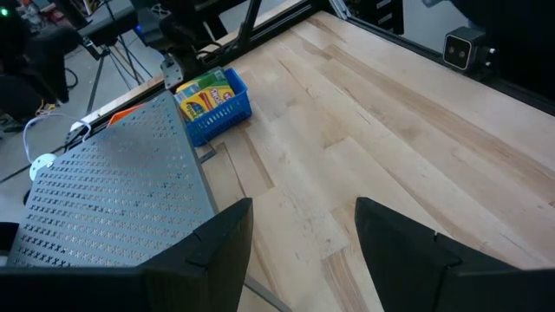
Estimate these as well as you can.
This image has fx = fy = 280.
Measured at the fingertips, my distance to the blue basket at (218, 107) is 40.4 cm.
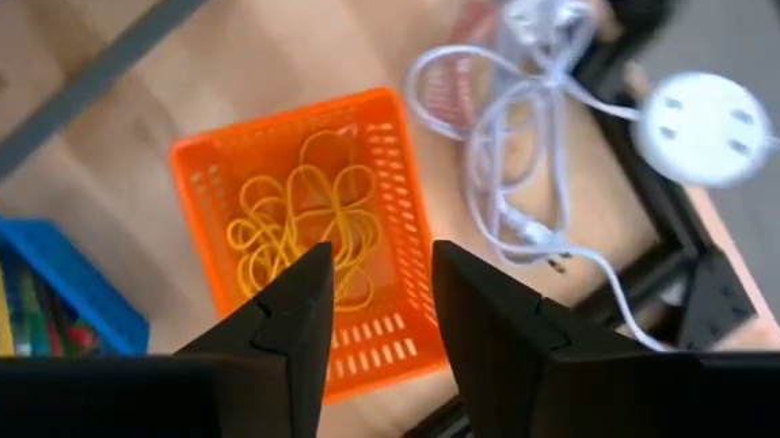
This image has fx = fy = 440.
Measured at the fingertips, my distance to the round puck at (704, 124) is 25.3 cm.
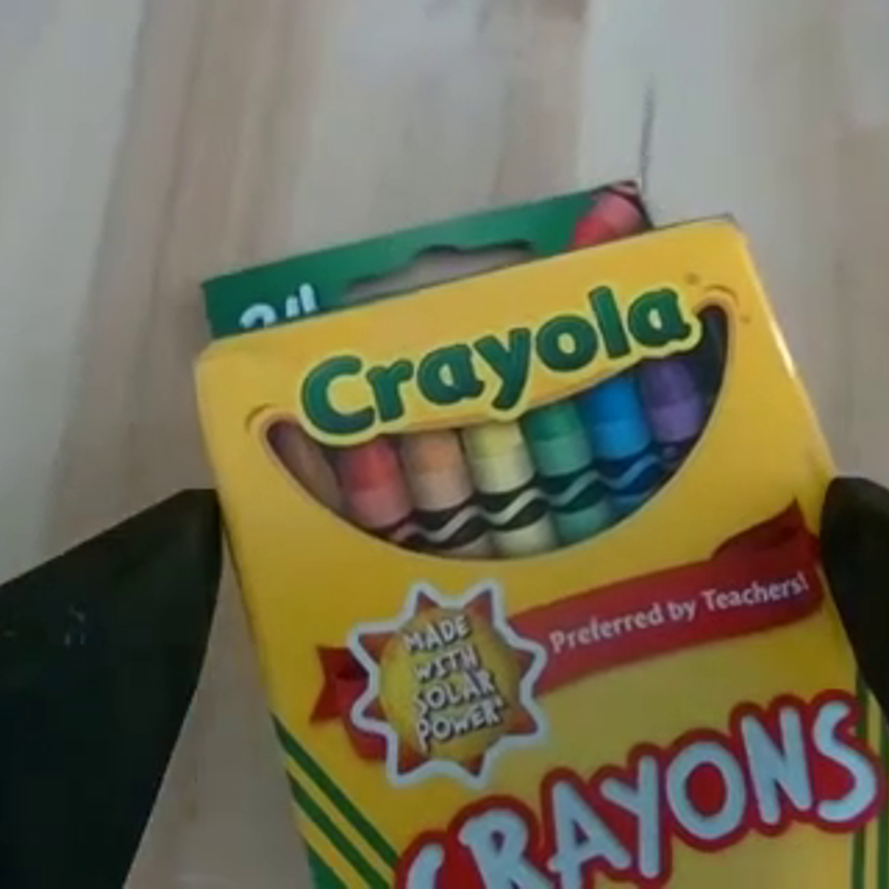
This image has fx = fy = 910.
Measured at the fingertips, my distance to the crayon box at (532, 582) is 0.7 cm.
